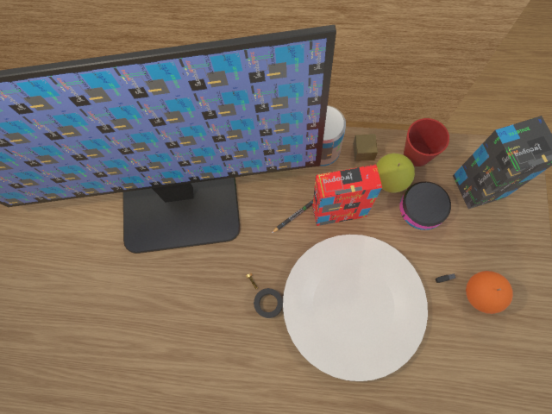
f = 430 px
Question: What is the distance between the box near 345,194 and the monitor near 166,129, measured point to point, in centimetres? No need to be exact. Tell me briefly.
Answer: Between the box near 345,194 and the monitor near 166,129, the distance is 28 centimetres.

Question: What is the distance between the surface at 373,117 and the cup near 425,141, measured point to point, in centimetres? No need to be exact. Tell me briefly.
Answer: Between the surface at 373,117 and the cup near 425,141, the distance is 69 centimetres.

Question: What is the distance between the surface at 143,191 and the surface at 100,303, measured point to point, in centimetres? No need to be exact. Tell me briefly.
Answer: Between the surface at 143,191 and the surface at 100,303, the distance is 22 centimetres.

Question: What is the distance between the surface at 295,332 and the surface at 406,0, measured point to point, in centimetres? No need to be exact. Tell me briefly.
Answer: Between the surface at 295,332 and the surface at 406,0, the distance is 78 centimetres.

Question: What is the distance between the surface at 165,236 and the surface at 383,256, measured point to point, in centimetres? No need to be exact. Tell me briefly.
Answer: Between the surface at 165,236 and the surface at 383,256, the distance is 40 centimetres.

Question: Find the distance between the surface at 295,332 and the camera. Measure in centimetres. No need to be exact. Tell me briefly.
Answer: The distance from the camera to the surface at 295,332 is 73 centimetres.

